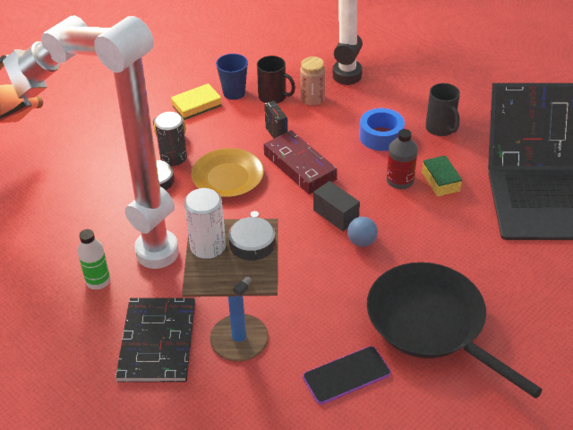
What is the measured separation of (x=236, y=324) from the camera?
5.751 feet

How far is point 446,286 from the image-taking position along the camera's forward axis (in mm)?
1880

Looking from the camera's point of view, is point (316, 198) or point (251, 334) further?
point (316, 198)

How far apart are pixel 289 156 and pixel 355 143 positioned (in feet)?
0.626

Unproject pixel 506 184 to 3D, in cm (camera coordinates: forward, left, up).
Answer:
(209.9, -51.8, 7.3)

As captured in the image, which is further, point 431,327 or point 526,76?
point 526,76

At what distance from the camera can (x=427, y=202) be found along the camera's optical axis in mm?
2078

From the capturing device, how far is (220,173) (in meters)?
2.155

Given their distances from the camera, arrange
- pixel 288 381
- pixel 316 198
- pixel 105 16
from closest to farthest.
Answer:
pixel 288 381 < pixel 316 198 < pixel 105 16

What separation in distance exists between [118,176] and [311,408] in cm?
79.9

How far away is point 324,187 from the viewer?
2.032 meters

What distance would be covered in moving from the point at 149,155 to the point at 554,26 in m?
1.407

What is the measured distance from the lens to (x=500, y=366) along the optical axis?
66.00 inches

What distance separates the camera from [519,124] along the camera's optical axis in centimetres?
211.0

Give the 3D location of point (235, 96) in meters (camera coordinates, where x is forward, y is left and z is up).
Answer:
(2.354, 0.136, 0.313)

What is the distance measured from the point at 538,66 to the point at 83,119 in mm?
1236

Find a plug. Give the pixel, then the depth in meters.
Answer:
(242,286), 1.558 meters

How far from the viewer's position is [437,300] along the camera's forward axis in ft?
6.113
